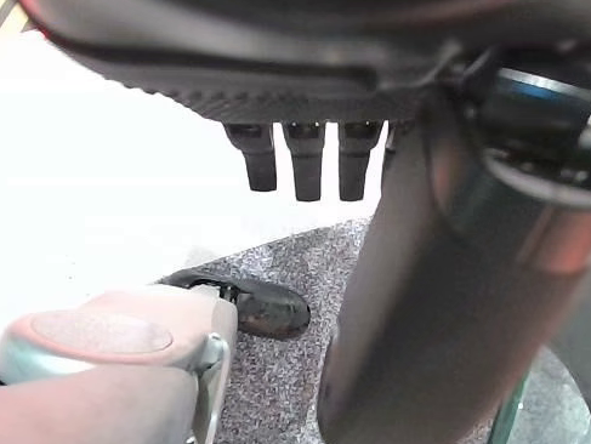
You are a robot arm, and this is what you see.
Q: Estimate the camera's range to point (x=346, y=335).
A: approx. 81 millimetres
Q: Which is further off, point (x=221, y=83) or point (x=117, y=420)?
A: point (x=117, y=420)
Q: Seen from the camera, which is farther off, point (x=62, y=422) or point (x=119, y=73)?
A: point (x=62, y=422)
